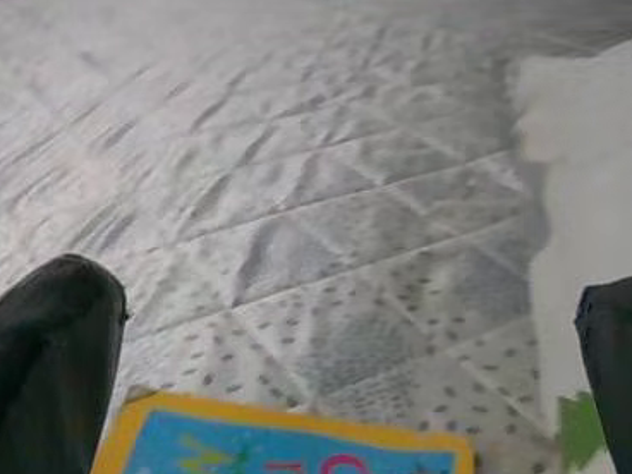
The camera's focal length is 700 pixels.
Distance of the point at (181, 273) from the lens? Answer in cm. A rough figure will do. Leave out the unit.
51
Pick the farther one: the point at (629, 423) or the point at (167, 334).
point at (167, 334)
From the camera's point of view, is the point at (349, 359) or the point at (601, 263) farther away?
point at (349, 359)
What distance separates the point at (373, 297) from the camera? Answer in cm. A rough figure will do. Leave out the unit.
48
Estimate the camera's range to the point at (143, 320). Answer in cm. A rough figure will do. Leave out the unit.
46
